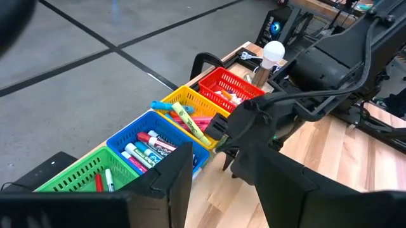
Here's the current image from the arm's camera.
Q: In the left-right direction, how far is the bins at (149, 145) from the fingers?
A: left 12.1 cm
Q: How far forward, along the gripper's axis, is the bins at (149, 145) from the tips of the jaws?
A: 26.9 cm
